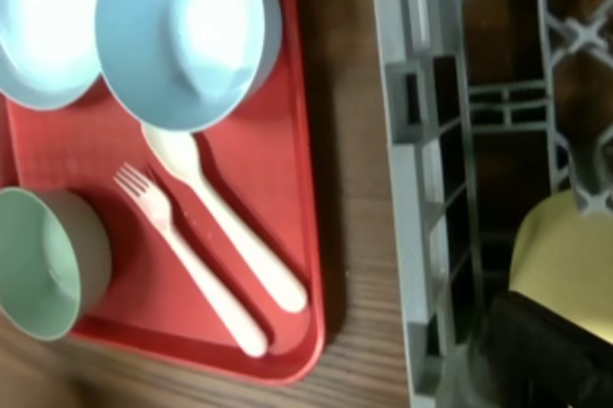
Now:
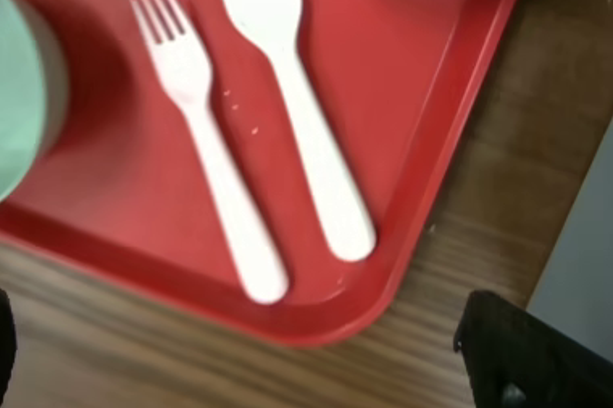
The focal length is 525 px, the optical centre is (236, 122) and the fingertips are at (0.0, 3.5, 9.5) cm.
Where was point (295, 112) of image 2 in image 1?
[218, 216]
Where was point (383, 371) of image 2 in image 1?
[364, 397]
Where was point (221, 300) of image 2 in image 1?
[232, 361]
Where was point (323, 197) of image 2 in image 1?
[260, 271]
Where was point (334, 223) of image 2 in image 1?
[275, 287]
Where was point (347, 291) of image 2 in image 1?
[305, 335]
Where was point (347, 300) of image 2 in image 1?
[306, 342]
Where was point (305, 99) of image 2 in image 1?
[219, 205]
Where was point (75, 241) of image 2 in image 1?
[144, 337]
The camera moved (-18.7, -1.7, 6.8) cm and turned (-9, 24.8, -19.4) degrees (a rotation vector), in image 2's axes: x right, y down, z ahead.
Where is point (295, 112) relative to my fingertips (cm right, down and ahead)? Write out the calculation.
Match in image 1: (218, 216)
Lens distortion: small
With the camera's turn undone = (218, 216) rotated by (9, -24.8, 19.4) degrees = (-43, 85)
Parallax in x = -43 − 295 = -338 px
Pixels from centre = -43 − 236 = -279 px
Depth = (focal length × move right − pixels from centre × move ahead) / parallax = (525 × (-18.7) − (-279) × 6.8) / (-338) = (-9817.5 − (-1897.2)) / (-338) = -7920.3 / (-338) = 23.4 cm
Right of the camera = (x − centre x) × depth / focal length = (295 − 236) × 23.4 / 525 = 2.6 cm
Down from the camera = (y − centre y) × depth / focal length = (112 − 122) × 23.4 / 525 = -0.4 cm
Offset = (right, down, depth) − fingertips = (2.6, -0.4, 23.4) − (0.0, 3.5, 9.5) = (2.6, -3.9, 13.9) cm
Between the fingers? no
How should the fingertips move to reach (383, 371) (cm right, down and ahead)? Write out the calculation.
Match in image 1: (364, 397)
Lens distortion: small
With the camera's turn undone = (364, 397) rotated by (9, -24.8, 19.4) degrees = (54, 292)
Parallax in x = 54 − 383 = -329 px
Pixels from centre = 54 − 236 = -182 px
Depth = (focal length × move right − pixels from centre × move ahead) / parallax = (525 × (-18.7) − (-182) × 6.8) / (-329) = (-9817.5 − (-1237.6)) / (-329) = -8579.9 / (-329) = 26.1 cm
Right of the camera = (x − centre x) × depth / focal length = (383 − 236) × 26.1 / 525 = 7.3 cm
Down from the camera = (y − centre y) × depth / focal length = (371 − 122) × 26.1 / 525 = 12.4 cm
Offset = (right, down, depth) − fingertips = (7.3, 12.4, 26.1) − (0.0, 3.5, 9.5) = (7.3, 8.9, 16.6) cm
Between the fingers? no
